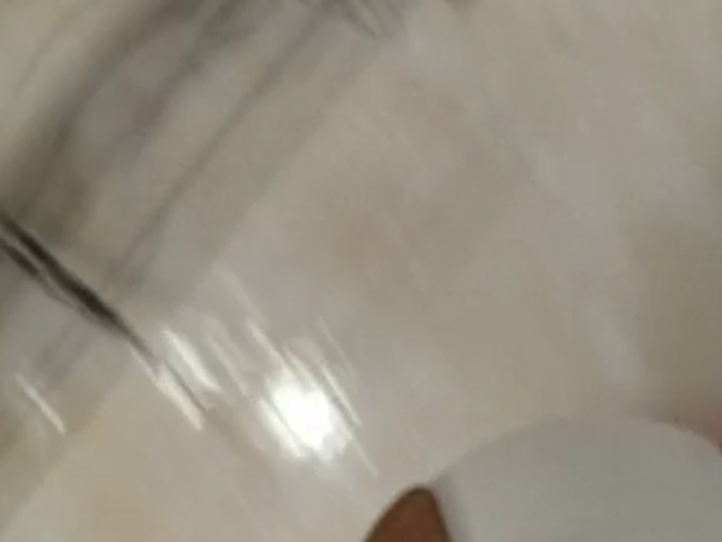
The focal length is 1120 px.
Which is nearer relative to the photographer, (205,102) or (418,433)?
(418,433)

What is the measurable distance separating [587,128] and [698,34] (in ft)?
0.177

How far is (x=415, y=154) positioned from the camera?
369 millimetres

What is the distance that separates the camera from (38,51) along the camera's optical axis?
1.321 feet

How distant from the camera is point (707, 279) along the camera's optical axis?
342 millimetres

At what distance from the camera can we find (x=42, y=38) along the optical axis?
0.404m

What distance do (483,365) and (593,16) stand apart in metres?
0.130

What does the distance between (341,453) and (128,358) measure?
0.077m

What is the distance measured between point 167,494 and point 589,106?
18.6 cm

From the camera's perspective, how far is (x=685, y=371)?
1.095ft

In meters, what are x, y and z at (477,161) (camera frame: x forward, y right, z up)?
(0.365, 0.038, 0.036)

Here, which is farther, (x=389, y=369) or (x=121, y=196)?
(x=121, y=196)

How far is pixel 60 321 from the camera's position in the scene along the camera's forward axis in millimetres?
364

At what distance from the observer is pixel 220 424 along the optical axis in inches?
13.63

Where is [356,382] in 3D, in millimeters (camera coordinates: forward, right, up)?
(345, -1, -35)

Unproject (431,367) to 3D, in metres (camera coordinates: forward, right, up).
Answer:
(0.344, 0.022, -0.030)

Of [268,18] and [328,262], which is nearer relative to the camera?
[328,262]

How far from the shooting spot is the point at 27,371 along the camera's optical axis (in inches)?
14.17

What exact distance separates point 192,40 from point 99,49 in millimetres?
35

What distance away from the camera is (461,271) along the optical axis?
35.3 cm

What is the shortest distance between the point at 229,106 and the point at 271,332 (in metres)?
0.084
